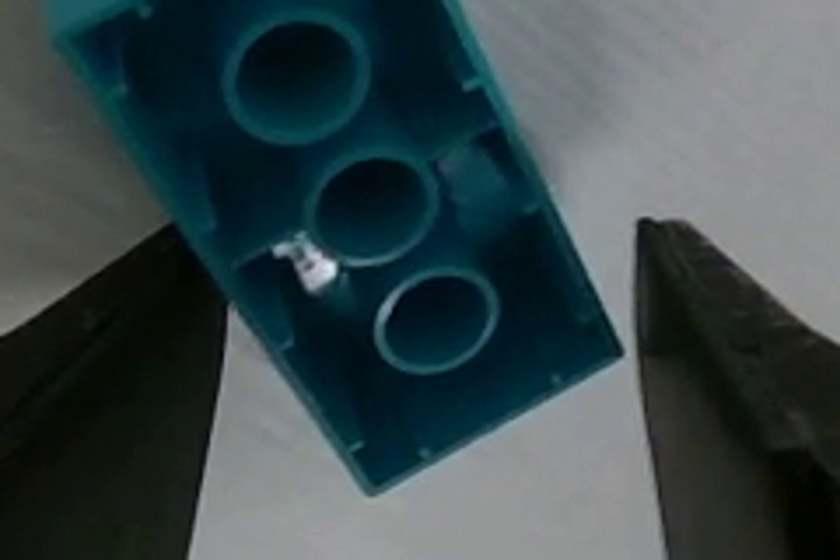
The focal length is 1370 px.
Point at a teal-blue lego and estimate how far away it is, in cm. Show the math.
Location: (264, 26)
Edges: (186, 234), (488, 71)
Apparent size = √((488 - 186)² + (234 - 71)²) = 343 px
Real size ≈ 3.1 cm
Depth = focal length × real size / apparent size = 1370 × 3.1 / 343 = 12.4 cm
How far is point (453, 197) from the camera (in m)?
0.135
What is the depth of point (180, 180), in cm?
12.3
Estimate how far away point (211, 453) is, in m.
0.164
